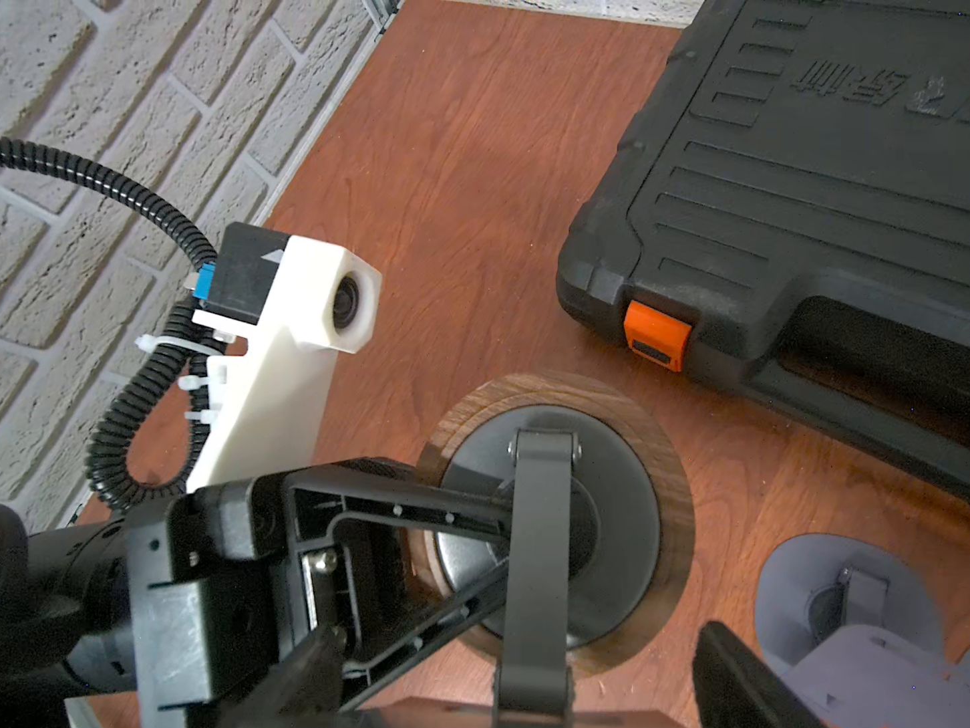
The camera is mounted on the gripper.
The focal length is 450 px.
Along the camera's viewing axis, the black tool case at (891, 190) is 21.7 centimeters out.
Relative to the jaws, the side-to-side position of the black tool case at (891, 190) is 17.8 centimeters right.
